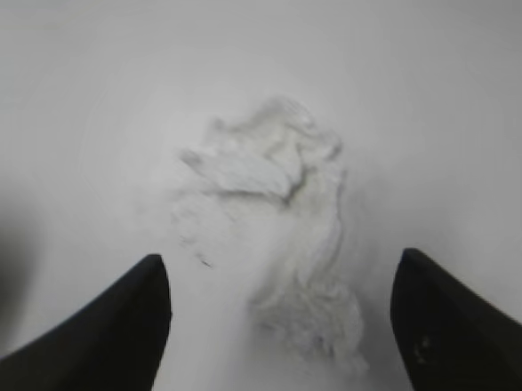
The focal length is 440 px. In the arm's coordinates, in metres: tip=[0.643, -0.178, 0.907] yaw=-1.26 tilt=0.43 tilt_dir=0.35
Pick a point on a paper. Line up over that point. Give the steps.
Paper: pixel (288, 230)
Going straight down, the gripper lands at: (282, 243)
Offset right in the image ≈ 0.003 m
Offset up in the image ≈ 0.007 m
Image right, in the arm's axes = (cos(yaw), sin(yaw)) = (cos(-1.26), sin(-1.26)) = (0.306, -0.952)
Image up, in the arm's axes = (-sin(yaw), cos(yaw)) = (0.952, 0.306)
Move = offset right × image right + offset up × image up = 0.003 × (0.306, -0.952) + 0.007 × (0.952, 0.306) = (0.008, -0.001) m
Goal = tip + move = (0.643, -0.178) + (0.008, -0.001) = (0.651, -0.179) m
Length of the move = √(0.008² + (-0.001)²) = 0.008 m
Lined up already (within 0.02 m)? 0.008 < 0.02, so yes
